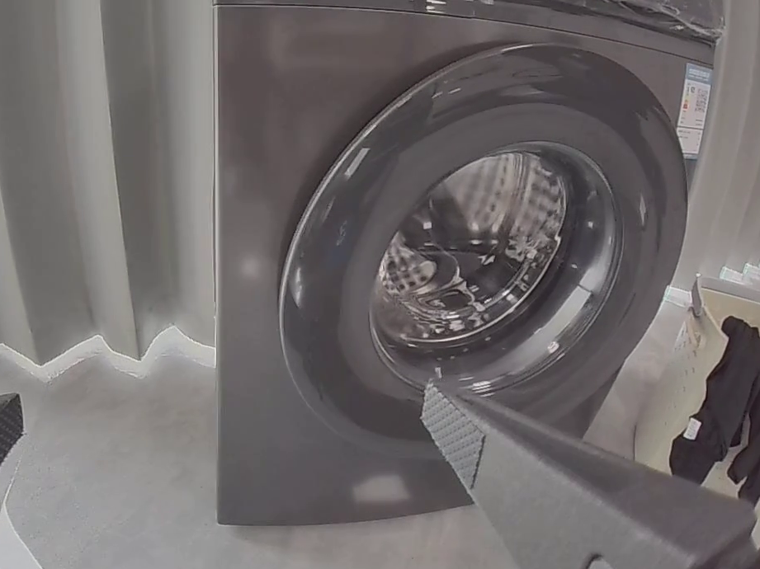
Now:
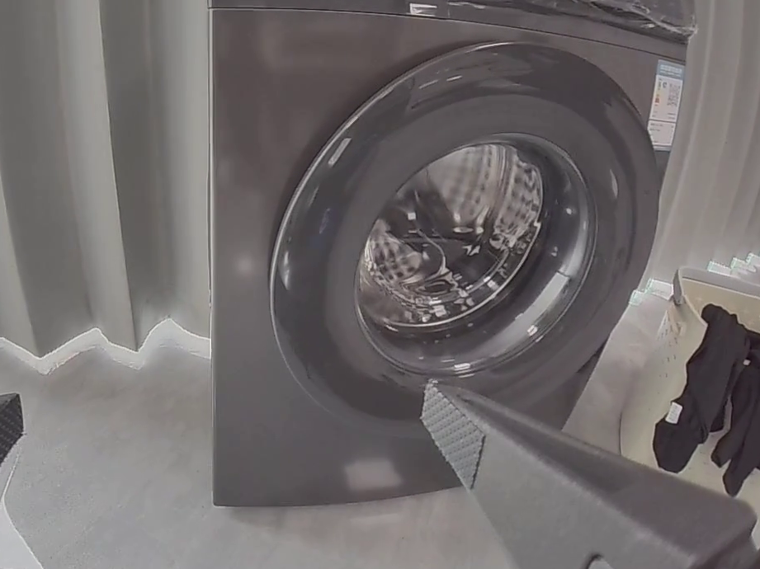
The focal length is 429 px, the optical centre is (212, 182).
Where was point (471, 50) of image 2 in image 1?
[497, 52]
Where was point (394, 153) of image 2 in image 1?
[414, 163]
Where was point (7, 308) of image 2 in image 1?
[7, 314]
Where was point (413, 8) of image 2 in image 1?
[433, 6]
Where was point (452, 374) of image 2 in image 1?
[468, 393]
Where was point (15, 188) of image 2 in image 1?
[14, 193]
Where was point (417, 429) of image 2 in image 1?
[427, 444]
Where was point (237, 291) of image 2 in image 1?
[243, 297]
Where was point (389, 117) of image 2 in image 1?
[410, 124]
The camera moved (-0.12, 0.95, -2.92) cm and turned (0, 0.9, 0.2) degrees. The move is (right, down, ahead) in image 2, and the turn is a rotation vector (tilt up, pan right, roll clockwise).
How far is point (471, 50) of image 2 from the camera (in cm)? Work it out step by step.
Match in image 1: (497, 52)
Lens distortion: too large to triangulate
Depth by eye ~ 32.2 cm
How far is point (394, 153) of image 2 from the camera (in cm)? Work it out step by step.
Match in image 1: (414, 163)
Lens distortion: too large to triangulate
Depth by eye ~ 36.1 cm
